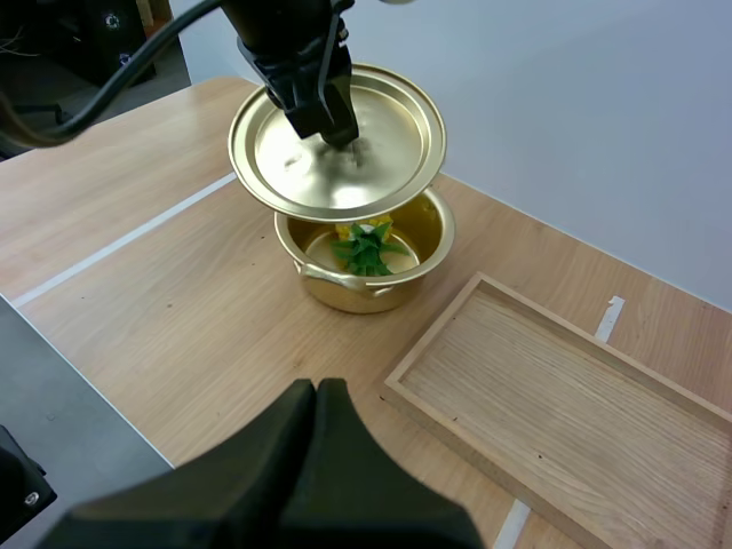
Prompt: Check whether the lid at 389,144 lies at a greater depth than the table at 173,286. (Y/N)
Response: N

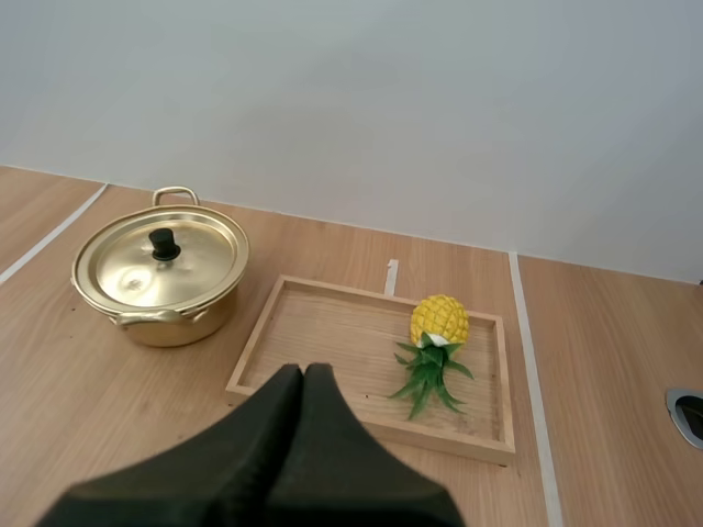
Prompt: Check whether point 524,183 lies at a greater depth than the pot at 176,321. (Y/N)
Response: Y

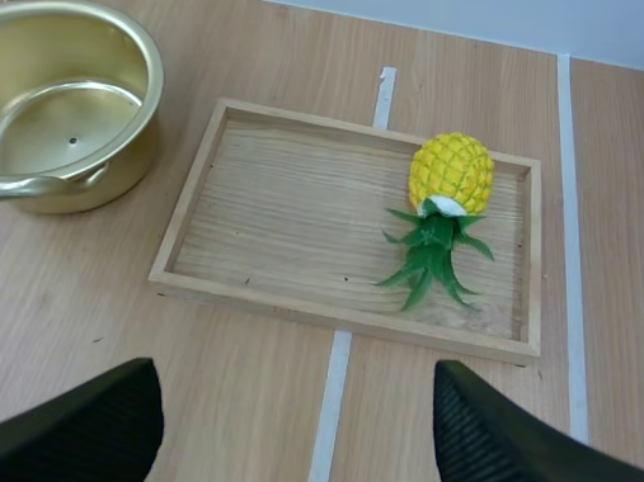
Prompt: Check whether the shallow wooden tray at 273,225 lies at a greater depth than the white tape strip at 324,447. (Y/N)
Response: Y

